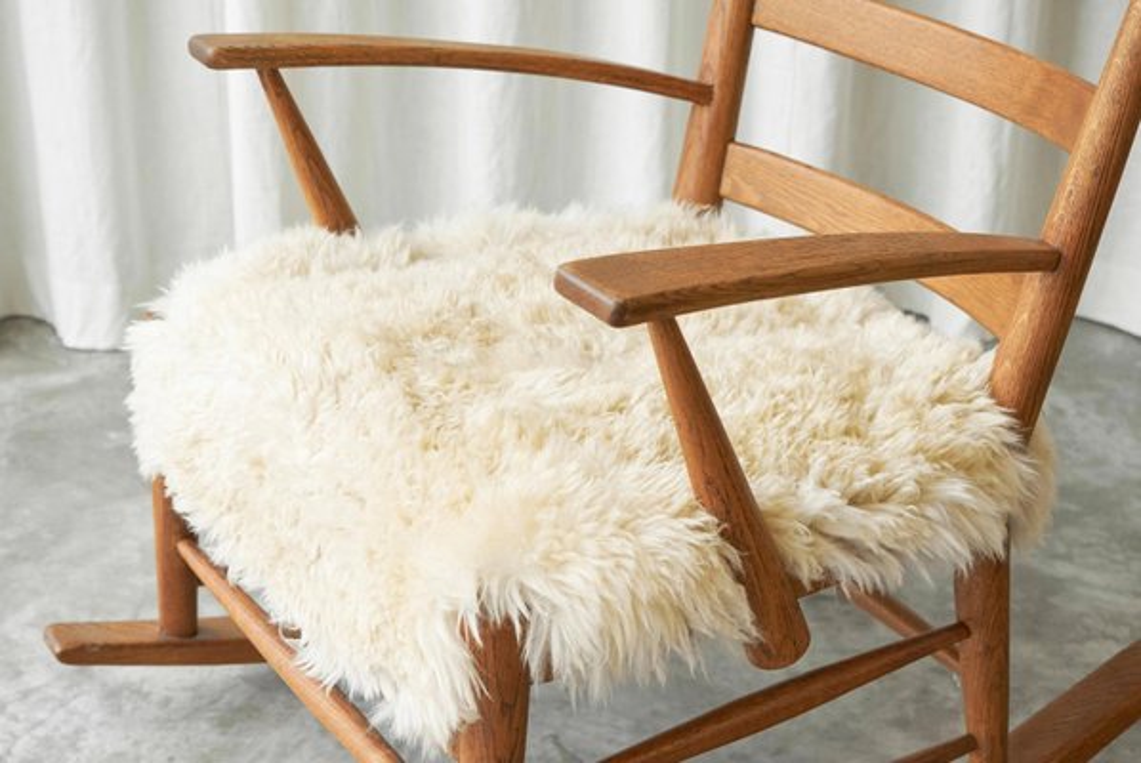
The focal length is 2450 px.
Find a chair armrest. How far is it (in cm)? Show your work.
Location: (430, 58)
Endpoints: (189, 42), (712, 88)
Size in the image = √((712 − 189)² + (88 − 42)²) = 525 px
True size ≈ 40.9 cm
Depth = focal length × true size / size in the image = 2450 × 40.9 / 525 = 190.9 cm
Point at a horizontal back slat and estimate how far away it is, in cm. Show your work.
Location: (855, 216)
Endpoints: (729, 155), (1016, 304)
Size in the image = √((1016 − 729)² + (304 − 155)²) = 323 px
True size ≈ 25.8 cm
Depth = focal length × true size / size in the image = 2450 × 25.8 / 323 = 195.7 cm
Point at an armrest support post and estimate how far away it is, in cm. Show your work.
Location: (729, 502)
Endpoints: (661, 323), (790, 662)
Size in the image = √((790 − 661)² + (662 − 323)²) = 363 px
True size ≈ 23.2 cm
Depth = focal length × true size / size in the image = 2450 × 23.2 / 363 = 156.6 cm
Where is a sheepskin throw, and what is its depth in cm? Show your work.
Location: (542, 449)
Endpoints: (138, 433), (1046, 472)
Size in the image = √((1046 − 138)² + (472 − 433)²) = 909 px
True size ≈ 61.9 cm
Depth = focal length × true size / size in the image = 2450 × 61.9 / 909 = 166.8 cm
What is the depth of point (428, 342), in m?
1.773
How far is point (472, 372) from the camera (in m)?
1.729
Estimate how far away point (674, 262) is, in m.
1.504
